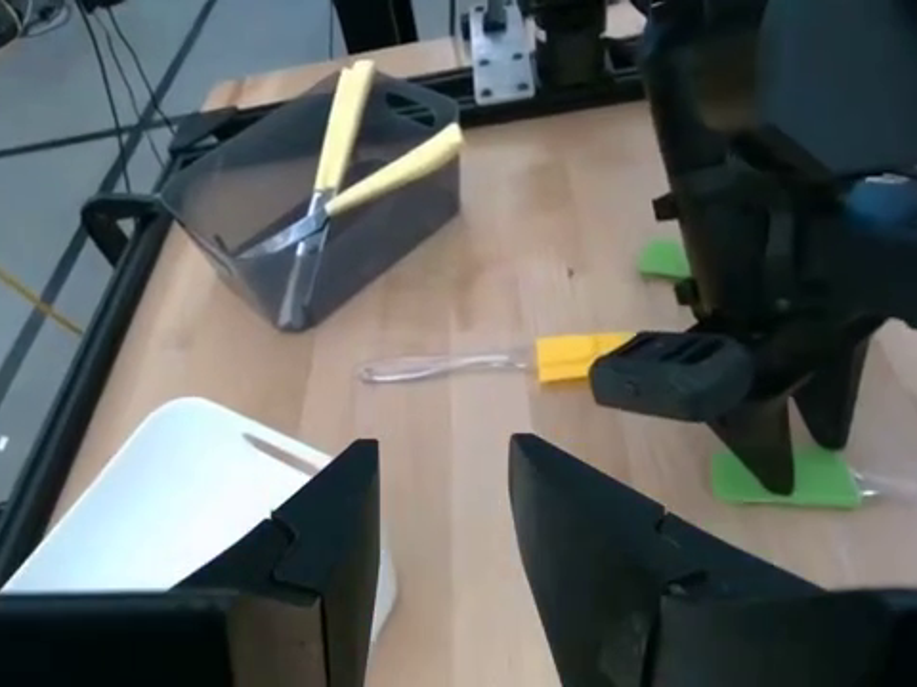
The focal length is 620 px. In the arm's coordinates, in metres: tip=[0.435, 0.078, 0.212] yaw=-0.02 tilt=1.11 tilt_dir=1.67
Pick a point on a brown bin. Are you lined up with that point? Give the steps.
Brown bin: at (377, 218)
Spot straight below the gripper: below the picture
Offset right in the picture ~ -0.051 m
Offset up in the picture ~ 0.307 m
Picture right, in the arm's axes = (cos(yaw), sin(yaw)) = (cos(-0.02), sin(-0.02)) = (1.000, -0.020)
Picture up, in the arm's axes = (-sin(yaw), cos(yaw)) = (0.020, 1.000)
Move = offset right * picture right + offset up * picture up = -0.051 * (1.000, -0.020) + 0.307 * (0.020, 1.000) = (-0.045, 0.308) m
Target = tip + move = (0.435, 0.078) + (-0.045, 0.308) = (0.390, 0.386) m
Distance to move = sqrt((-0.045)**2 + 0.308**2) = 0.311 m
Lined up (within 0.02 m)? 0.311 >= 0.02, so no
